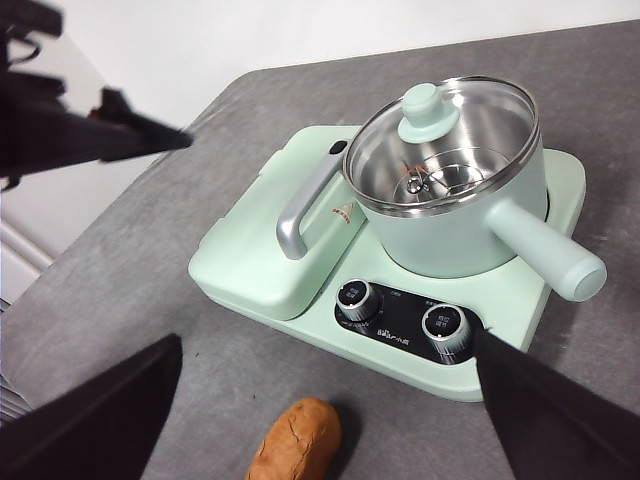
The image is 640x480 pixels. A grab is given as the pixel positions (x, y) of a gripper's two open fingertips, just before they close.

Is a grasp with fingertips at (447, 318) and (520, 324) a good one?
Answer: No

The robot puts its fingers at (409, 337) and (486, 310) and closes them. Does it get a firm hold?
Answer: Yes

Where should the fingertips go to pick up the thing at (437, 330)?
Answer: [[415, 327], [484, 333]]

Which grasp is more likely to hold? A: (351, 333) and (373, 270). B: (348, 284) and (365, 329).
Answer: B

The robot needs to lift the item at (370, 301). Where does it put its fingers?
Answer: [[333, 297], [385, 316]]

